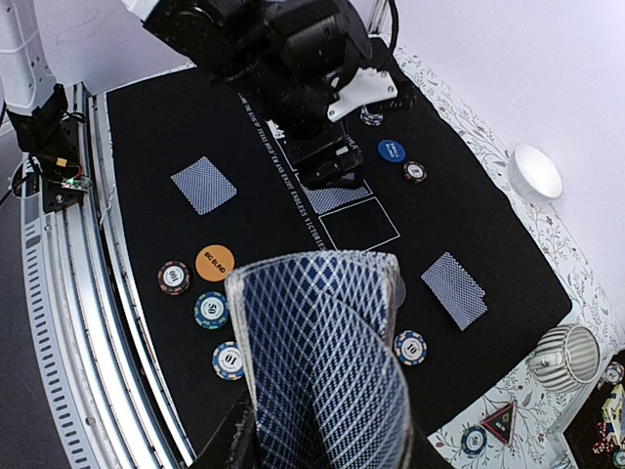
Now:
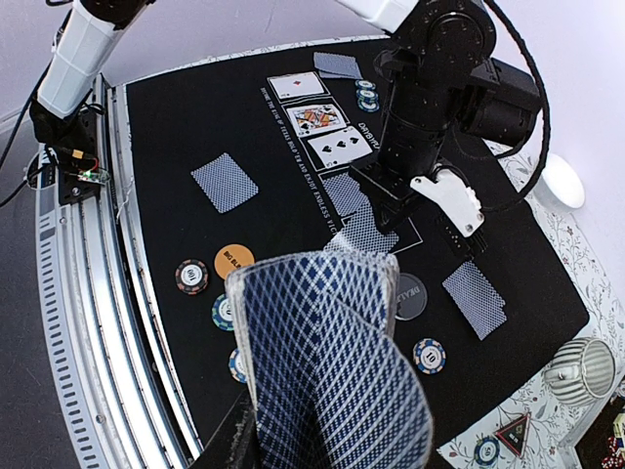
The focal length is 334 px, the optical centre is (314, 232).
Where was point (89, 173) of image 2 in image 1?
[72, 180]
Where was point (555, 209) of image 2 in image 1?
[533, 200]
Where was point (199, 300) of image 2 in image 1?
[182, 300]
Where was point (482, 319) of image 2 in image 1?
[463, 309]
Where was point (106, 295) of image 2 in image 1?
[92, 299]
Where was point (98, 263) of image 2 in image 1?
[83, 268]
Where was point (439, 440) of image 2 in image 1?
[425, 431]
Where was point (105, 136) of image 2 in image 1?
[87, 144]
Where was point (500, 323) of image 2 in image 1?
[481, 314]
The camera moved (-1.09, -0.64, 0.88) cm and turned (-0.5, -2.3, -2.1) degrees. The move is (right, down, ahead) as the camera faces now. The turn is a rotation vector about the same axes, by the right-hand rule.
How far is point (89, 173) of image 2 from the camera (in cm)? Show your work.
Match in image 1: (72, 180)
Lens distortion: too large to triangulate
Estimated depth ≈ 40.6 cm
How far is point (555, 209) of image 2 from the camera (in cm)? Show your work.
Match in image 1: (533, 200)
Lens distortion: too large to triangulate
Estimated depth ≈ 47.2 cm
